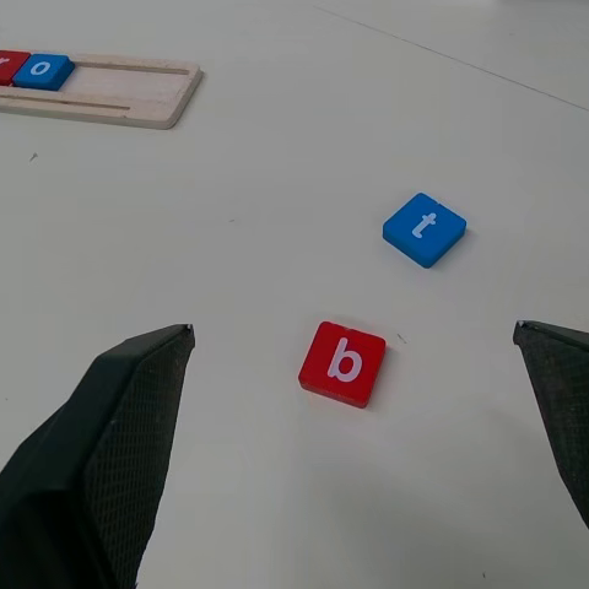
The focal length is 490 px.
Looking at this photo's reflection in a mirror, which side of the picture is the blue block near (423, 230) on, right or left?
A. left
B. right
A. left
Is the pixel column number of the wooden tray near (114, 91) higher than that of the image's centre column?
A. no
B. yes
A. no
